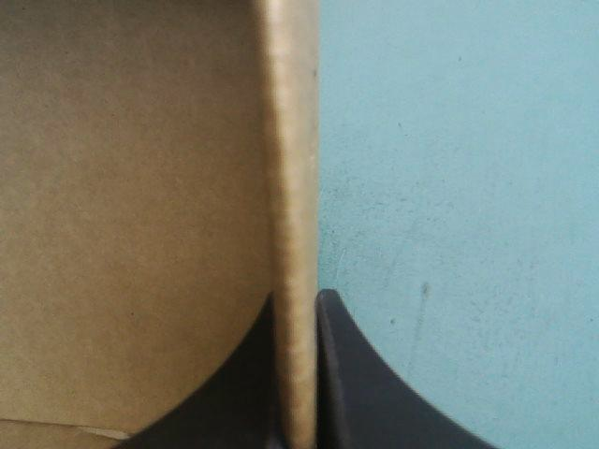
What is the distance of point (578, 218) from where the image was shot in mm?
388

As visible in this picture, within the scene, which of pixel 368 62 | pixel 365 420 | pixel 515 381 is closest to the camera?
pixel 365 420

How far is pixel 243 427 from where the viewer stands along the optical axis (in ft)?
0.209

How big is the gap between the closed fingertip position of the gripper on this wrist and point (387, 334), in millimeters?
268

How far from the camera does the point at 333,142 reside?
0.409m

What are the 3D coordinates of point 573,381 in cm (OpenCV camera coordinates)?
(21.1, 13.7, 35.8)

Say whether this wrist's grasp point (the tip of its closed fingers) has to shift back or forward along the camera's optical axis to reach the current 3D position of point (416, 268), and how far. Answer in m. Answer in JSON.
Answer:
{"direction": "forward", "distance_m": 0.260}

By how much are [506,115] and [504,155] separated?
0.038 metres

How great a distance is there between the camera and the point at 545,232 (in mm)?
386

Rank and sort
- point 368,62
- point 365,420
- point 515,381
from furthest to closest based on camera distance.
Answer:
point 368,62, point 515,381, point 365,420

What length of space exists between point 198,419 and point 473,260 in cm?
35.5

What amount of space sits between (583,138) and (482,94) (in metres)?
0.093

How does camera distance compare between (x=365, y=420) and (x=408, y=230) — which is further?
(x=408, y=230)

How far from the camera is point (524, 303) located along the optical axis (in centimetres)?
37.3

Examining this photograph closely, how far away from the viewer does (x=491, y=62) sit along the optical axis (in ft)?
1.392

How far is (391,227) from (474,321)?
98 millimetres

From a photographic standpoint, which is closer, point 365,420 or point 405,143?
point 365,420

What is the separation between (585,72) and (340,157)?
234 millimetres

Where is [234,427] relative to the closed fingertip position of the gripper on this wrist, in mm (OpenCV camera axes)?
(-10, -1, -58)

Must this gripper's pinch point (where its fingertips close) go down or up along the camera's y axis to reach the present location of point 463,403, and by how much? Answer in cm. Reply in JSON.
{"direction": "down", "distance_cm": 12.2}

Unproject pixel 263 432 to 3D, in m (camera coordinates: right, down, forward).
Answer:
(-0.005, 0.031, 0.062)

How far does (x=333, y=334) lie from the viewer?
95 mm

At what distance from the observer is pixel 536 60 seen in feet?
1.389

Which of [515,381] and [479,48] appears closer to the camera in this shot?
[515,381]

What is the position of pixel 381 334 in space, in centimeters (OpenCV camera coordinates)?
(6.7, 10.5, 37.1)

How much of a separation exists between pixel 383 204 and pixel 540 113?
16.2 centimetres

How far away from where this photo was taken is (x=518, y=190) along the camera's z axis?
0.396 m
